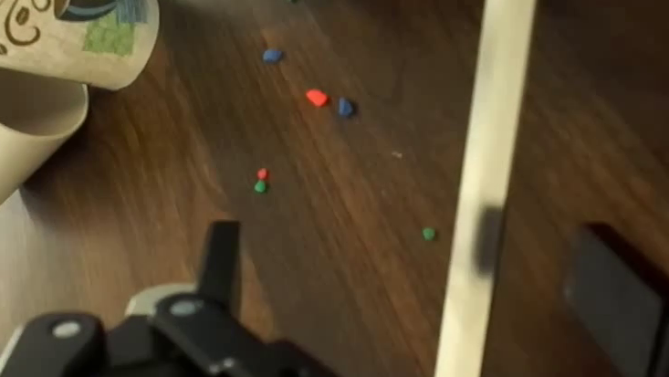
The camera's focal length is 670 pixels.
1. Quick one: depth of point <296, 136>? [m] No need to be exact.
Around 0.26 m.
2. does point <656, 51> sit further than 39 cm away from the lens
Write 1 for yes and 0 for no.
0
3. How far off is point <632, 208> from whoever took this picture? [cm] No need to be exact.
18 cm from the camera.
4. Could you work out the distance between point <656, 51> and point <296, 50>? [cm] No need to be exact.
Somewhere around 13 cm.
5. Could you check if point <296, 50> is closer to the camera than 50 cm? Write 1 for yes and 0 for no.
1
